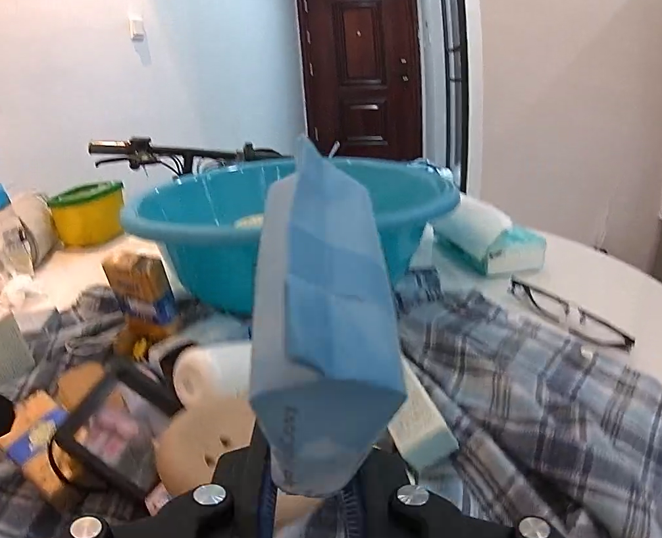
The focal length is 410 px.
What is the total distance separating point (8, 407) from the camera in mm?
120

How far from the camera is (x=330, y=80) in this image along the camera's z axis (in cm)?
387.7

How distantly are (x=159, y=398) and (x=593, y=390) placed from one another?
306 millimetres

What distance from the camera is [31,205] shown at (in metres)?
0.53

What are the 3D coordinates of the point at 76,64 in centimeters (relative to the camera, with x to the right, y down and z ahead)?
(-75.5, -65.6, 94.7)

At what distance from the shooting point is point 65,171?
0.97m

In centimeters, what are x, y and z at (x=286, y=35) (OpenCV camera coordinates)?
(-36.2, -215.0, 324.3)

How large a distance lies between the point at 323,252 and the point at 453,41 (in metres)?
2.92

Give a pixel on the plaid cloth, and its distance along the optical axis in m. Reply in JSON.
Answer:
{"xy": [568, 434], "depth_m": 0.185}

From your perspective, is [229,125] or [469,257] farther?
[229,125]

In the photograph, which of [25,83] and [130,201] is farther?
[25,83]

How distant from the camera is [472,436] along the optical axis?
0.698 ft

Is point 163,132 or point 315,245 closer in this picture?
point 315,245

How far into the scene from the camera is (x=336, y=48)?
12.184ft

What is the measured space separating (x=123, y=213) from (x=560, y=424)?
0.39 metres

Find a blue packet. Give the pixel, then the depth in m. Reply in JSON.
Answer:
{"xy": [324, 322], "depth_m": 0.057}

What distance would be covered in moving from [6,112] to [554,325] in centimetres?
117.4

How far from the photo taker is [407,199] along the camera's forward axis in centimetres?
45.7

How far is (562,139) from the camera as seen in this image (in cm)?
139.9
